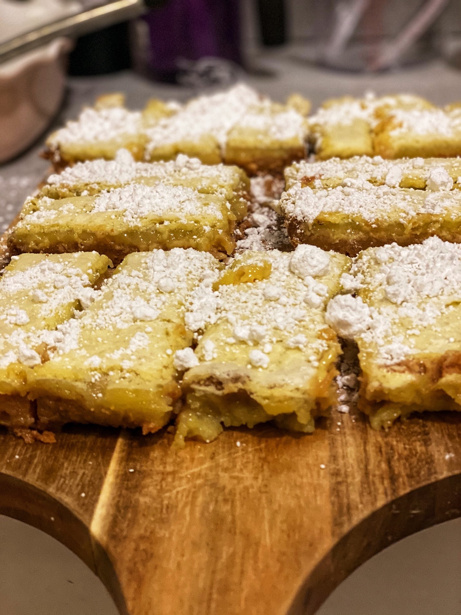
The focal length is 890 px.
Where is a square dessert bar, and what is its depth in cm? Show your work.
Location: (127, 222)
Opposite edges: (12, 229), (235, 218)
Size in pixels = sqrt((235 - 12)^2 + (229 - 218)^2) = 223 px
Physical size ≈ 7.2 cm
Depth = focal length * physical size / size in pixels = 890 * 7.2 / 223 = 28.7 cm
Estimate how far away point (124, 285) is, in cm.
26.1
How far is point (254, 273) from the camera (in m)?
0.261
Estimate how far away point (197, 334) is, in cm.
25.0
